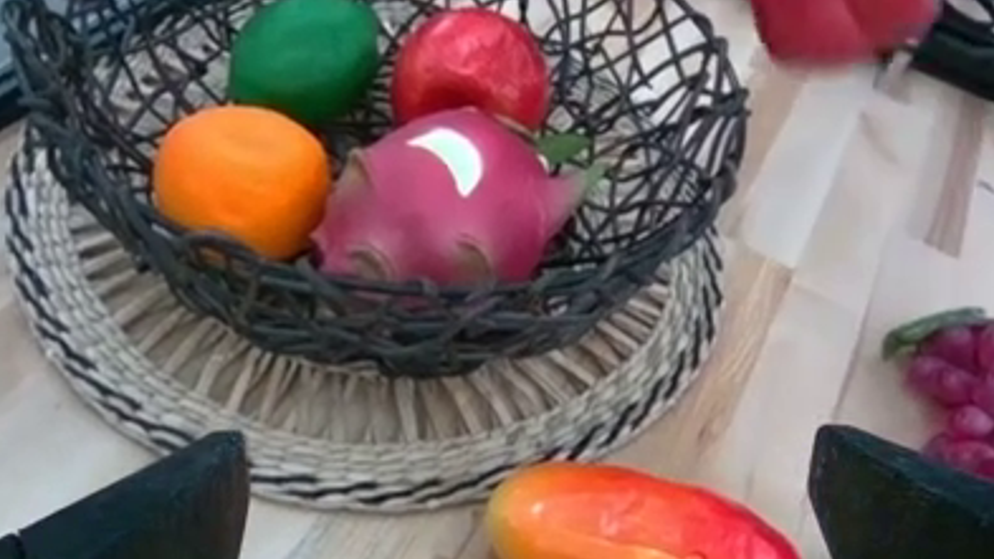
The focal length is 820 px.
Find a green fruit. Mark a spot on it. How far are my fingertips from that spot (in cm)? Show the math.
Where the fingertips would meet: at (531, 468), depth ≈ 11.0 cm
Green fruit: at (304, 54), depth ≈ 41.7 cm
Forward = object depth - fingertip depth = 41.7 - 11.0 = 30.7 cm
Right of the fingertips ≈ -8.7 cm
Down from the fingertips ≈ -15.7 cm
Straight-line distance = √(forward² + right² + down²) = √(30.7² + (-8.7)² + (-15.7)²) = 35.6 cm
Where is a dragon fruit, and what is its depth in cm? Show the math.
Location: (451, 206)
Edges: (347, 163), (539, 259)
Apparent size = √((539 - 347)² + (259 - 163)²) = 215 px
Physical size ≈ 8.6 cm
Depth = focal length · physical size / apparent size = 820 · 8.6 / 215 = 32.8 cm
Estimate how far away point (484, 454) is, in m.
0.352
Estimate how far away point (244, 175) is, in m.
0.334
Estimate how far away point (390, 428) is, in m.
0.355
